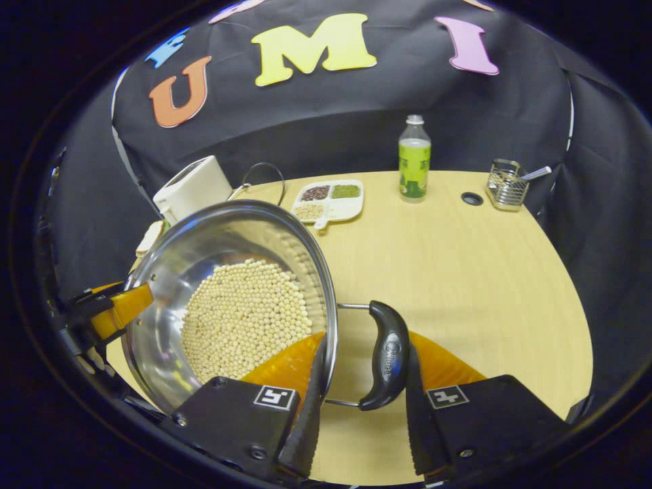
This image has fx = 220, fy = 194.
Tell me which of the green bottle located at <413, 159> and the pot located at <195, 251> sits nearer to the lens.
the pot
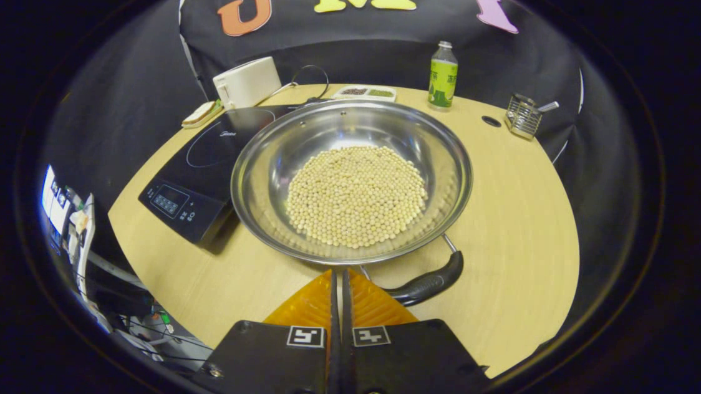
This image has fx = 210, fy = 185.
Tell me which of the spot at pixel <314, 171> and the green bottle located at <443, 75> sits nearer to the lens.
the spot at pixel <314, 171>
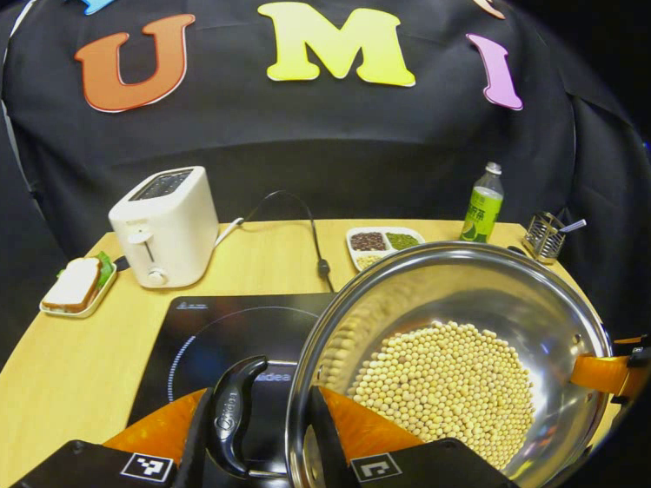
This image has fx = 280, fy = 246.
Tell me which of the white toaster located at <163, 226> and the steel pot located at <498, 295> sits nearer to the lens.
the steel pot
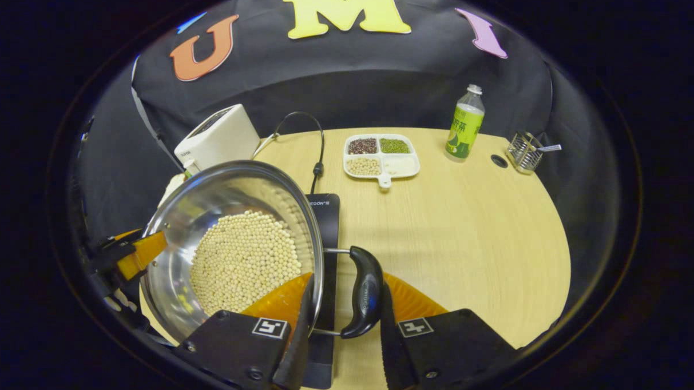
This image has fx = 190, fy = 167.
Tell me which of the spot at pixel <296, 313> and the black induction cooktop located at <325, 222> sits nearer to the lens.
the spot at pixel <296, 313>
